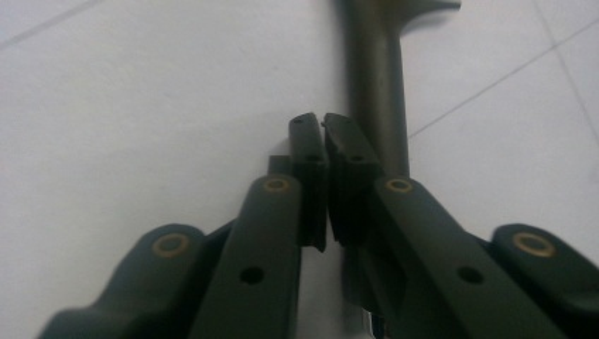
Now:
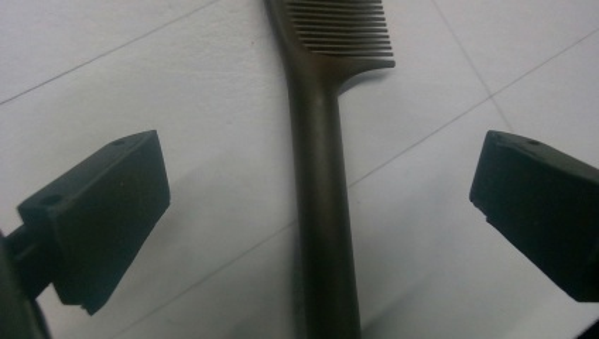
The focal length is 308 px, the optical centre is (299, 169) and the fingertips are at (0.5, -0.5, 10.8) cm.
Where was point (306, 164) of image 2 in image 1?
[366, 115]
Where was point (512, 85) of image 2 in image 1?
[579, 34]
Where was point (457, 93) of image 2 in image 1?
[519, 42]
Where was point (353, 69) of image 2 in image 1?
[418, 8]
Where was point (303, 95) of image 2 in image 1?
[360, 38]
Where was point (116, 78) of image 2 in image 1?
[147, 12]
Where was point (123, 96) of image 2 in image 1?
[156, 34]
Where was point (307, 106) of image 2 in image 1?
[365, 50]
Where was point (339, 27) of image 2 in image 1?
out of view
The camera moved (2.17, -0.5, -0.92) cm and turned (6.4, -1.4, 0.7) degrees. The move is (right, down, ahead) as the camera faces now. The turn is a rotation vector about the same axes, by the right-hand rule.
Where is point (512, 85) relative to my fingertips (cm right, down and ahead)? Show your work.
In image 1: (579, 34)
Lens distortion: small
With the camera's turn undone = (579, 34) rotated by (-6.4, 1.4, -0.7) degrees = (579, 67)
Shift in x = 579 - 512 = 67 px
Pixels from centre = 579 - 299 = 280 px
Depth = (focal length × move right - pixels from centre × move ahead) / shift = (308 × 2.17 - 280 × (-0.92)) / 67 = (668.36 - (-257.6)) / 67 = 925.96 / 67 = 13.8 cm
Right of the camera = (x - centre x) × depth / focal length = (512 - 299) × 13.8 / 308 = 9.5 cm
Down from the camera = (y - centre y) × depth / focal length = (85 - 169) × 13.8 / 308 = -3.8 cm
From the fingertips = (right, down, depth) - fingertips = (9.5, -3.8, 13.8) - (0.5, -0.5, 10.8) = (9.0, -3.3, 3.0) cm
Between the fingers? no
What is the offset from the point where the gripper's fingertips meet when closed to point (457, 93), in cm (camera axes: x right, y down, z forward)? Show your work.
In image 1: (519, 42)
Lens distortion: small
With the camera's turn undone = (519, 42) rotated by (-6.4, 1.4, -0.7) degrees = (520, 76)
Shift in x = 520 - 457 = 63 px
Pixels from centre = 520 - 299 = 221 px
Depth = (focal length × move right - pixels from centre × move ahead) / shift = (308 × 2.17 - 221 × (-0.92)) / 63 = (668.36 - (-203.32)) / 63 = 871.68 / 63 = 13.8 cm
Right of the camera = (x - centre x) × depth / focal length = (457 - 299) × 13.8 / 308 = 7.1 cm
Down from the camera = (y - centre y) × depth / focal length = (93 - 169) × 13.8 / 308 = -3.4 cm
From the fingertips = (right, down, depth) - fingertips = (7.1, -3.4, 13.8) - (0.5, -0.5, 10.8) = (6.6, -2.9, 3.0) cm
Between the fingers? no
